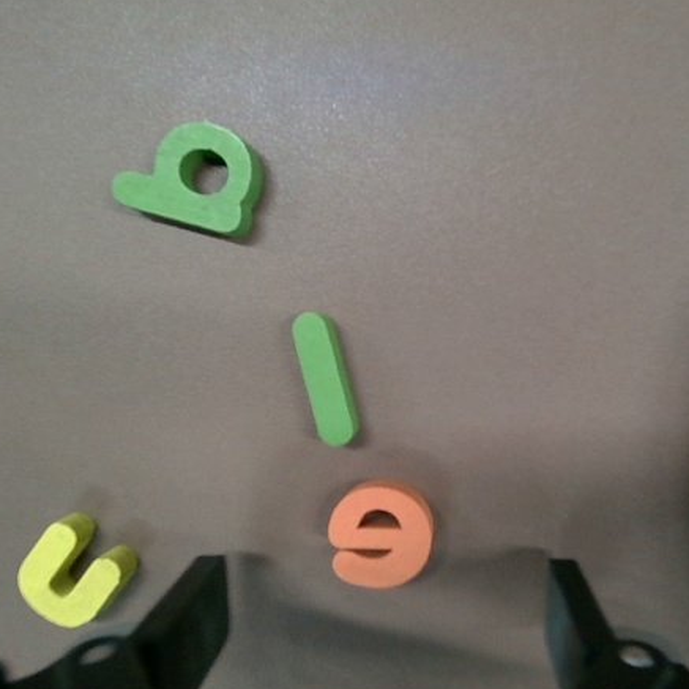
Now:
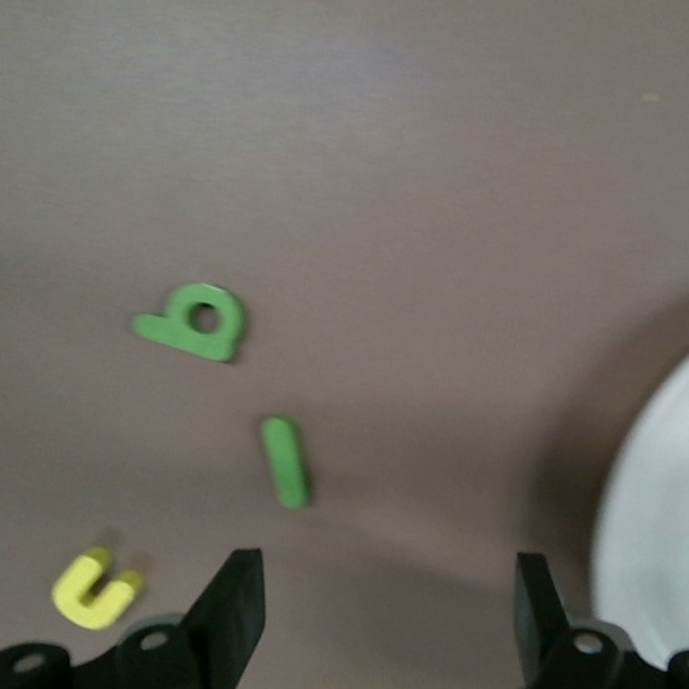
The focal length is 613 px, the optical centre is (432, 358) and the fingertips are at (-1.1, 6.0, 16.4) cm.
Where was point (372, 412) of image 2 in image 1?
[447, 304]
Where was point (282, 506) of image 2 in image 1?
[323, 446]
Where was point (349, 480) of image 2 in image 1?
[416, 411]
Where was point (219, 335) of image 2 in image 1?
[229, 195]
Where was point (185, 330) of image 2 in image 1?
[180, 191]
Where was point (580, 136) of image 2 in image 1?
out of view
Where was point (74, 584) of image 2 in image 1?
[46, 565]
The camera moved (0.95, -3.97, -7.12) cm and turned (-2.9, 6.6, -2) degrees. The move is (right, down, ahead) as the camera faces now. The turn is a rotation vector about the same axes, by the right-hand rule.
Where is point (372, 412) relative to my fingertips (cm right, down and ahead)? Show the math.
Same point in image 1: (447, 304)
Lens distortion: small
Corrected for the turn = (447, 304) rotated by (2.9, -6.6, 2) degrees = (379, 272)
Disparity in y = 272 - 412 = -140 px
Pixels from centre = 272 - 358 = -86 px
Depth = (focal length · move down - pixels from centre · move ahead) / disparity = (613 · (-3.97) - (-86) · (-7.12)) / (-140) = (-2433.61 - 612.32) / (-140) = -3045.93 / (-140) = 21.8 cm
Right of the camera = (x - centre x) · depth / focal length = (372 - 432) · 21.8 / 613 = -2.1 cm
Down from the camera = (y - centre y) · depth / focal length = (412 - 358) · 21.8 / 613 = 1.9 cm
Offset = (right, down, depth) - fingertips = (-2.1, 1.9, 21.8) - (-1.1, 6.0, 16.4) = (-1.0, -4.1, 5.4) cm
If I closed now, would that point be between the fingertips? no
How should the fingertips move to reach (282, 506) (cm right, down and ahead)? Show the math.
Same point in image 1: (323, 446)
Lens distortion: small
Corrected for the turn = (323, 446) rotated by (2.9, -6.6, 2) degrees = (247, 411)
Disparity in y = 411 - 506 = -95 px
Pixels from centre = 411 - 358 = 53 px
Depth = (focal length · move down - pixels from centre · move ahead) / disparity = (613 · (-3.97) - 53 · (-7.12)) / (-95) = (-2433.61 - (-377.36)) / (-95) = -2056.25 / (-95) = 21.6 cm
Right of the camera = (x - centre x) · depth / focal length = (282 - 432) · 21.6 / 613 = -5.3 cm
Down from the camera = (y - centre y) · depth / focal length = (506 - 358) · 21.6 / 613 = 5.2 cm
Offset = (right, down, depth) - fingertips = (-5.3, 5.2, 21.6) - (-1.1, 6.0, 16.4) = (-4.2, -0.8, 5.2) cm
If I closed now, would that point be between the fingertips? no
